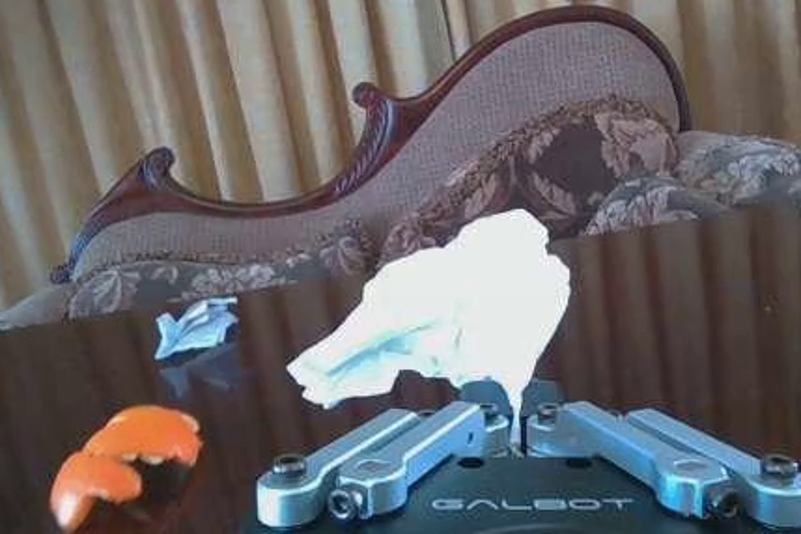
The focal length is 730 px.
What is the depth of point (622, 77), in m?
1.81
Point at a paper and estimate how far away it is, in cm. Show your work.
Position in the image: (208, 318)
Opposite edges: (161, 334), (236, 316)
Span in the image = √((236 - 161)² + (334 - 316)²) = 77 px
Actual span ≈ 6.1 cm
Distance from the camera = focal length · actual span / span in the image = 730 · 6.1 / 77 = 57.8 cm
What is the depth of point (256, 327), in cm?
60.8
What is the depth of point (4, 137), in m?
2.37
